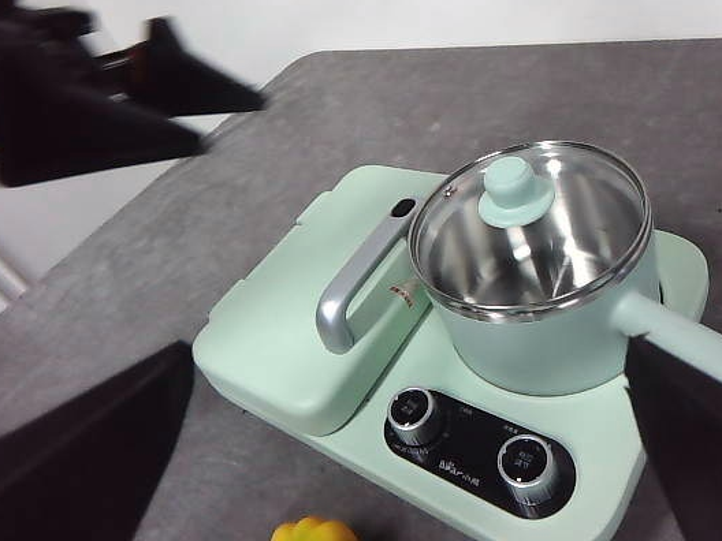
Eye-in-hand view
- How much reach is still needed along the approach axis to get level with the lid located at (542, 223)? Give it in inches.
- 9.7 in
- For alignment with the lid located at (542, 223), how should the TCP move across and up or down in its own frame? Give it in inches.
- right: 3.2 in; down: 2.8 in
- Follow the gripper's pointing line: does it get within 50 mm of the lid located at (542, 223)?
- no
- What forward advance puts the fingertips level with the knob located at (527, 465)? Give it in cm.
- 17.3 cm
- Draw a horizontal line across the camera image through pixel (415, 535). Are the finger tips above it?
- yes
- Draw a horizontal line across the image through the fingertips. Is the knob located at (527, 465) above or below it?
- below
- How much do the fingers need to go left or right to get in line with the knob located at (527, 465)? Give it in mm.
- right: 67 mm
